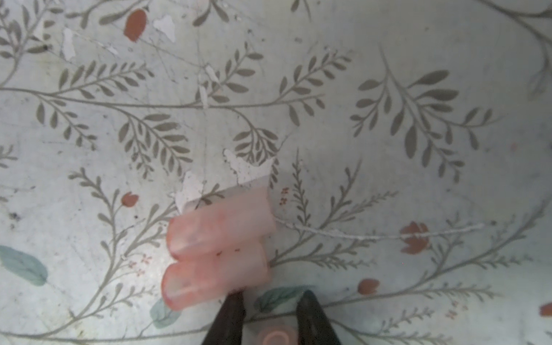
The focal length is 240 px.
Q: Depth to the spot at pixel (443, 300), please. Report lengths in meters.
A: 0.098 metres.
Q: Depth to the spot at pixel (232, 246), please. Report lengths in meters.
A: 0.089 metres.
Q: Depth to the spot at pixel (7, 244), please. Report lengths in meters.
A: 0.095 metres.
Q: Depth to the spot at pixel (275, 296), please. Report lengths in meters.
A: 0.097 metres.
